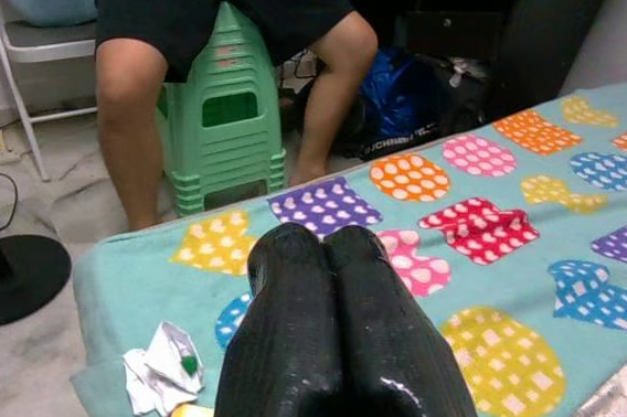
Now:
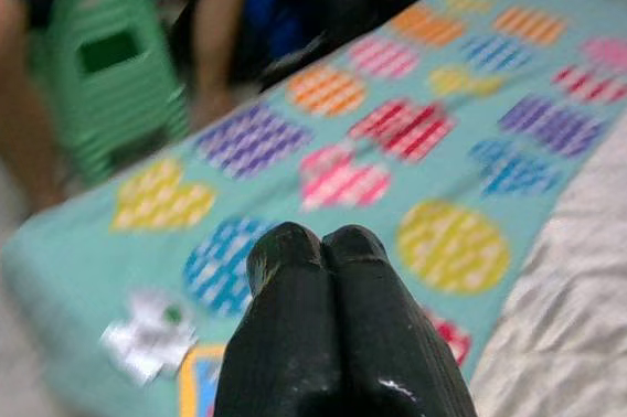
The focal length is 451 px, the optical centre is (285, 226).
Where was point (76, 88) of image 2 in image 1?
[193, 136]
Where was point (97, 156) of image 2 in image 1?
[196, 196]
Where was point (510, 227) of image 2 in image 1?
[575, 359]
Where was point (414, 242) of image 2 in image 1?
[457, 345]
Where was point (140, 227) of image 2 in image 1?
[195, 266]
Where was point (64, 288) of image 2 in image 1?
[113, 303]
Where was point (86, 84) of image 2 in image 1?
[202, 134]
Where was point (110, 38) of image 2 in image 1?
[232, 98]
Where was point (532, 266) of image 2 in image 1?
[591, 412]
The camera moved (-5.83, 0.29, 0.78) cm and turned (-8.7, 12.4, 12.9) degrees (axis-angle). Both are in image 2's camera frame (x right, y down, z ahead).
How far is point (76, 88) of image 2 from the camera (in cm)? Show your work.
Same point in image 1: (193, 136)
Lens distortion: small
Without the rotation = (193, 136) rotated by (8.7, -12.4, -12.9) degrees = (50, 90)
Parallax in x = 50 − 76 = -26 px
Pixels from centre = 50 − 285 = -235 px
Depth = (focal length × move right − pixels from centre × move ahead) / parallax = (451 × (-5.83) − (-235) × 0.78) / (-26) = (-2629.33 − (-183.3)) / (-26) = -2446.03 / (-26) = 94.1 cm
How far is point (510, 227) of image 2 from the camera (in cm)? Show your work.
Same point in image 1: (575, 359)
Lens distortion: small
Without the rotation = (575, 359) rotated by (8.7, -12.4, -12.9) degrees = (460, 229)
Parallax in x = 460 − 510 = -50 px
Pixels from centre = 460 − 285 = 175 px
Depth = (focal length × move right − pixels from centre × move ahead) / parallax = (451 × (-5.83) − 175 × 0.78) / (-50) = (-2629.33 − 136.5) / (-50) = -2765.83 / (-50) = 55.3 cm
